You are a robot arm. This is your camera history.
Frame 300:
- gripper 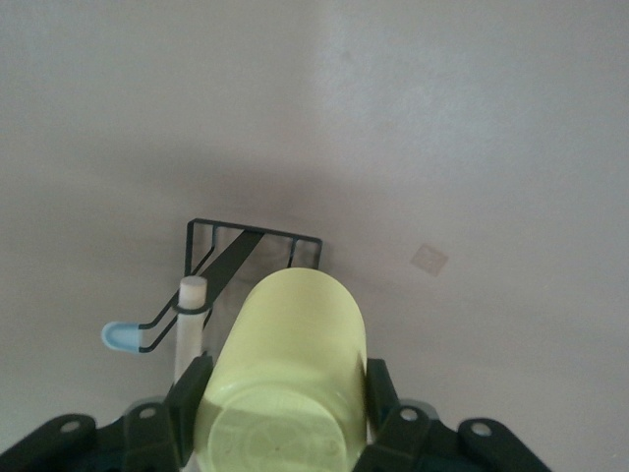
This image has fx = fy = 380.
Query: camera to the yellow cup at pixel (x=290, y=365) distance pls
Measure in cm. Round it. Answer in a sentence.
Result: Seen from the camera, the yellow cup at pixel (x=290, y=365) lies at a depth of 12cm.
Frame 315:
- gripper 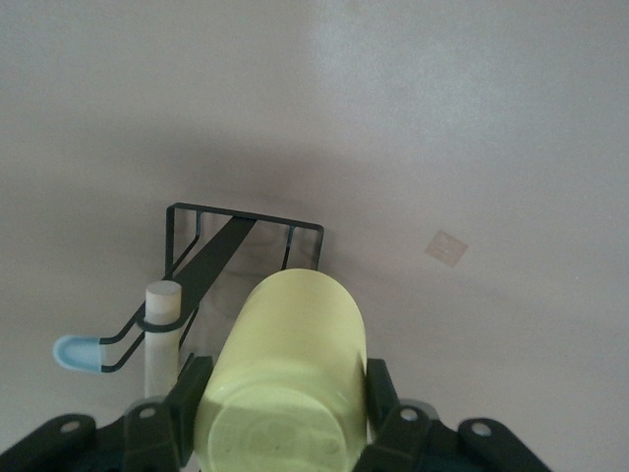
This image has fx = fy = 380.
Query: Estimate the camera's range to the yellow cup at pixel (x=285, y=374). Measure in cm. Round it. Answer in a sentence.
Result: The depth at the yellow cup at pixel (x=285, y=374) is 11cm.
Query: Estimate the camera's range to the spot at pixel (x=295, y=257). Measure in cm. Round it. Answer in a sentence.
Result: The spot at pixel (x=295, y=257) lies at roughly 33cm from the camera.
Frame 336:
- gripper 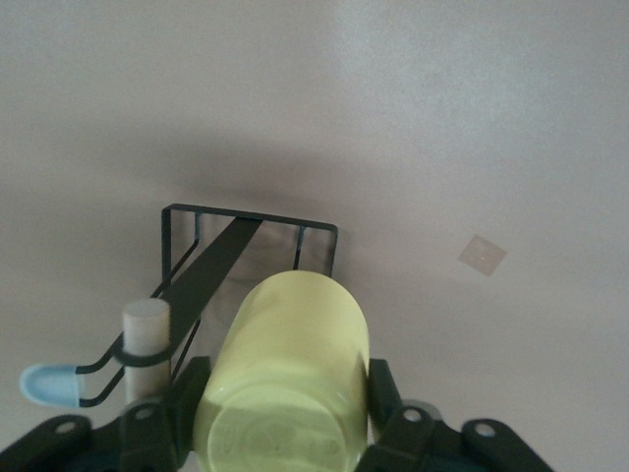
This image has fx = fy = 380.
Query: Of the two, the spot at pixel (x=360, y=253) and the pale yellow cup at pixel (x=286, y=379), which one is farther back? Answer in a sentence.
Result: As for the spot at pixel (x=360, y=253) and the pale yellow cup at pixel (x=286, y=379), the farther away is the spot at pixel (x=360, y=253).
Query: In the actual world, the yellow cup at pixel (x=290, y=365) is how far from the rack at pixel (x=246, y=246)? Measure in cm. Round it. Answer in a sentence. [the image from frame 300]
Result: The straight-line distance between the yellow cup at pixel (x=290, y=365) and the rack at pixel (x=246, y=246) is 24cm.
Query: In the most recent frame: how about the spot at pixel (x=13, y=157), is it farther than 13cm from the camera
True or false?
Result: true
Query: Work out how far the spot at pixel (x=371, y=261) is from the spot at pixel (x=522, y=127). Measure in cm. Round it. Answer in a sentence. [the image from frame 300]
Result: The vector from the spot at pixel (x=371, y=261) to the spot at pixel (x=522, y=127) has a length of 18cm.
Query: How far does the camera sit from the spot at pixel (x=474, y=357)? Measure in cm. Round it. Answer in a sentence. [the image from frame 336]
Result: Looking through the camera, the spot at pixel (x=474, y=357) is about 31cm away.
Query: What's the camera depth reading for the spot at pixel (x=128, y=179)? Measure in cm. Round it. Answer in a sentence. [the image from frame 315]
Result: Relative to the camera, the spot at pixel (x=128, y=179) sits at a depth of 32cm.
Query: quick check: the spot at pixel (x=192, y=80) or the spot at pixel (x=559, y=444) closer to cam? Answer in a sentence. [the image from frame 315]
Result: Of the spot at pixel (x=192, y=80) and the spot at pixel (x=559, y=444), the one in front from the camera's view is the spot at pixel (x=192, y=80).
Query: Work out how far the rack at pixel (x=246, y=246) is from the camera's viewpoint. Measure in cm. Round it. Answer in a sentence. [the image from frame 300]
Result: The depth of the rack at pixel (x=246, y=246) is 35cm.
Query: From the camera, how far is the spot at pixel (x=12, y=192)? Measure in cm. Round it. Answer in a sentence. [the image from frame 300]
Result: The distance from the camera to the spot at pixel (x=12, y=192) comes out to 38cm.
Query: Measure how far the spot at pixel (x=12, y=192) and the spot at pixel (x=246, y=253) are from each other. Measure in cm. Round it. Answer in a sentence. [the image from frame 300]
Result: The spot at pixel (x=246, y=253) lies at a distance from the spot at pixel (x=12, y=192) of about 26cm.
